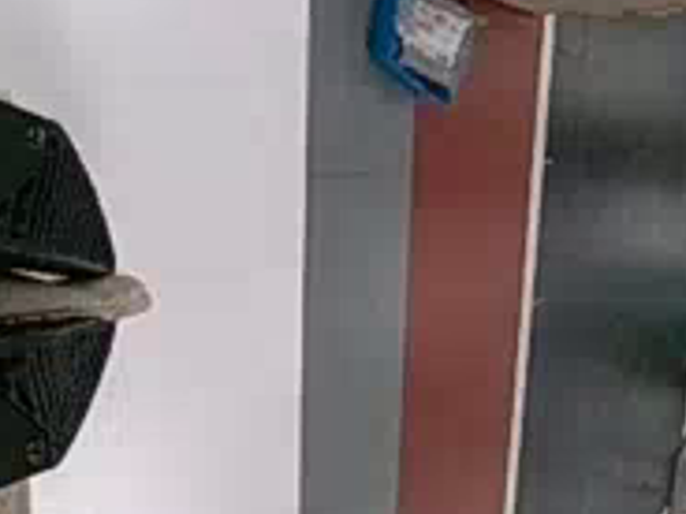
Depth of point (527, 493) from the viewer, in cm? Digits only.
320.4
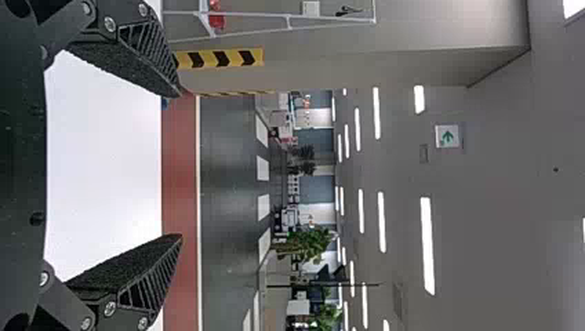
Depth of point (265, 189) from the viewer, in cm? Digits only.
816.4
